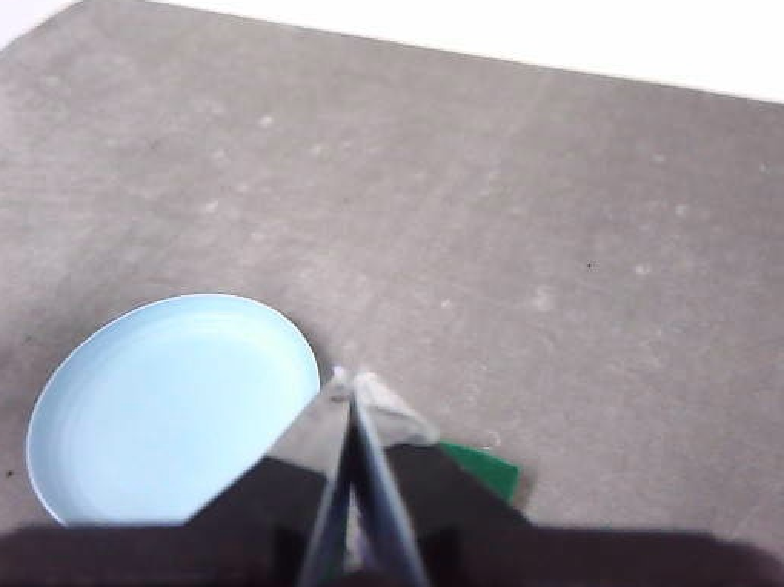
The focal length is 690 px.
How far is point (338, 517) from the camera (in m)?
0.11
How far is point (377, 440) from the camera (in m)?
0.10
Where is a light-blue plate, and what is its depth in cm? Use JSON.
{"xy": [176, 397], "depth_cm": 50.4}
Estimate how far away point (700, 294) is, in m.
0.54
